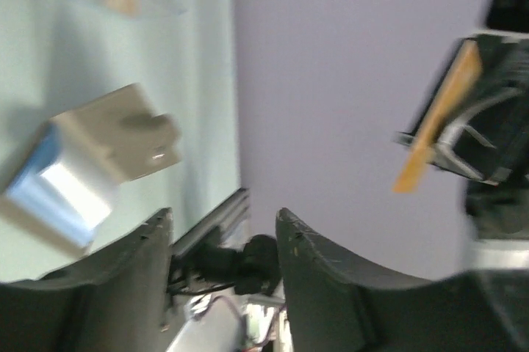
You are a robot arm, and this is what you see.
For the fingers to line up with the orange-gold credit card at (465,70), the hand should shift 0.171 m right.
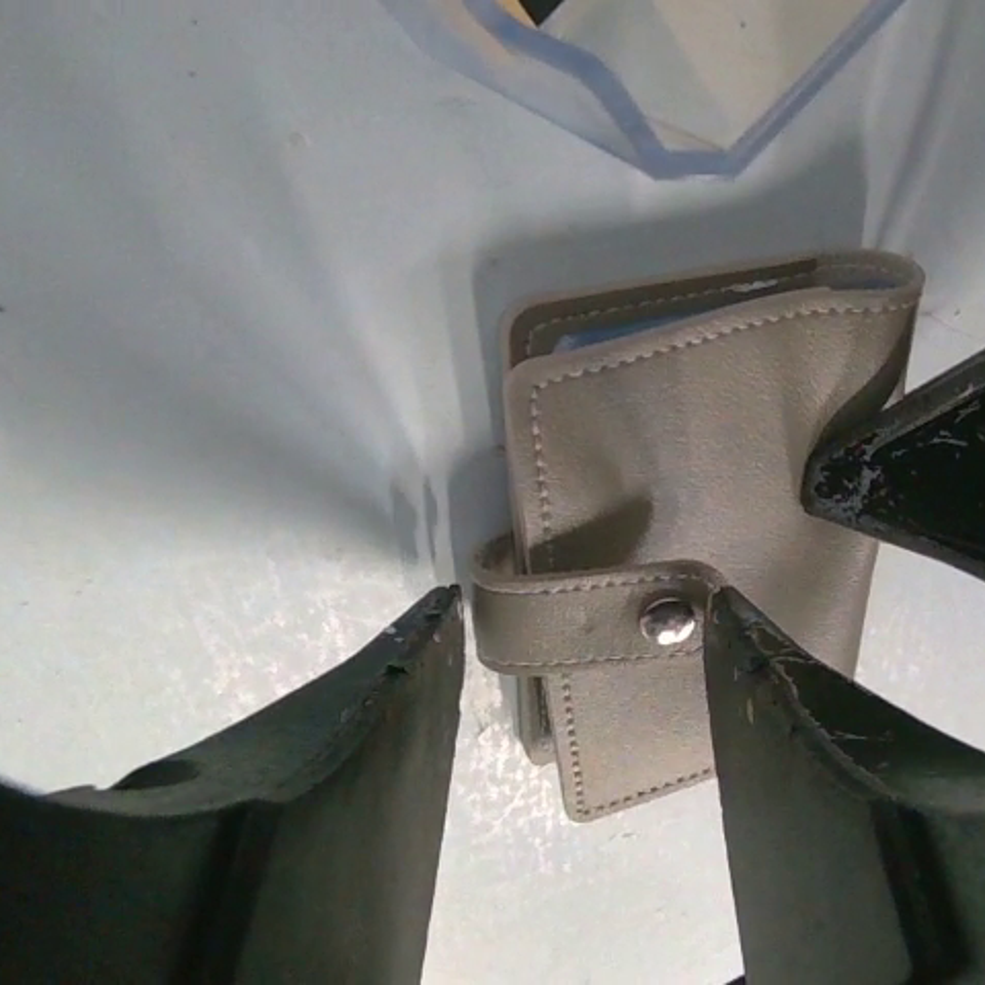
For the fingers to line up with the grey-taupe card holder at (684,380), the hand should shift 0.017 m right.
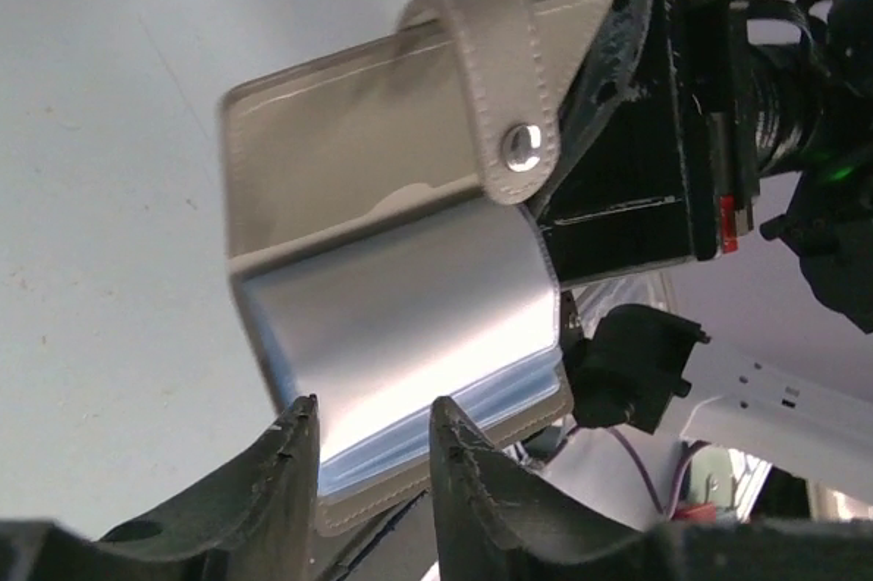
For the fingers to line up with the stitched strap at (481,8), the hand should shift 0.021 m right.
